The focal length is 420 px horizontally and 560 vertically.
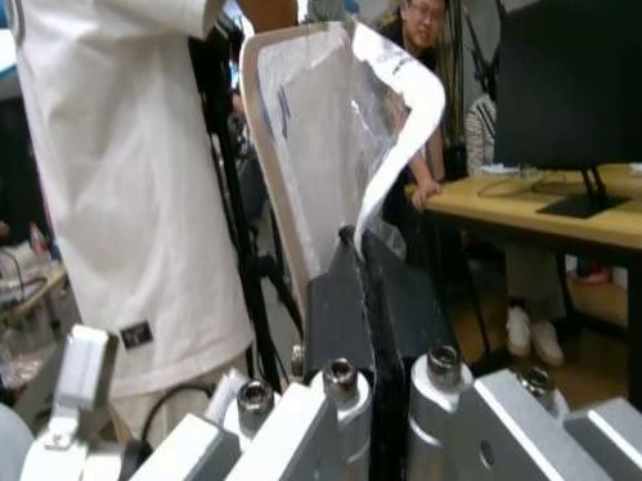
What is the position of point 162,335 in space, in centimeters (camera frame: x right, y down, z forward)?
(-24.3, 10.9, 63.3)

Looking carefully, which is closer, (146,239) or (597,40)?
(146,239)

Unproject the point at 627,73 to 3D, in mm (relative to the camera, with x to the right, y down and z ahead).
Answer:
(738, -301, 1008)

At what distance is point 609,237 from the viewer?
38.86 inches

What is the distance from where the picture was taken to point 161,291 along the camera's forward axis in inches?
24.99

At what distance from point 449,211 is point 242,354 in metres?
1.099

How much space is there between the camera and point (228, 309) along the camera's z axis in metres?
0.671

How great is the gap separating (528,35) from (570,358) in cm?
129.8

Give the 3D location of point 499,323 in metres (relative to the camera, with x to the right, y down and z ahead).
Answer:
(0.992, 0.346, 2.300)

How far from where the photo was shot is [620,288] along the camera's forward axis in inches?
94.13

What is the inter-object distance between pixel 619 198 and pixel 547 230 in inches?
8.13

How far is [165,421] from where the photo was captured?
25.36 inches

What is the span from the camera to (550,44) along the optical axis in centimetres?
119.4

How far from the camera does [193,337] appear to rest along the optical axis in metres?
0.643

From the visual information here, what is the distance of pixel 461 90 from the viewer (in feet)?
10.774

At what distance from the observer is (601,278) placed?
248.8 cm

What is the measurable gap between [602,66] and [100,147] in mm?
1157

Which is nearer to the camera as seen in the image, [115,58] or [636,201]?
[115,58]

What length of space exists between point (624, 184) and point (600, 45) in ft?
1.186

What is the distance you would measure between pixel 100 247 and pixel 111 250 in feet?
0.051
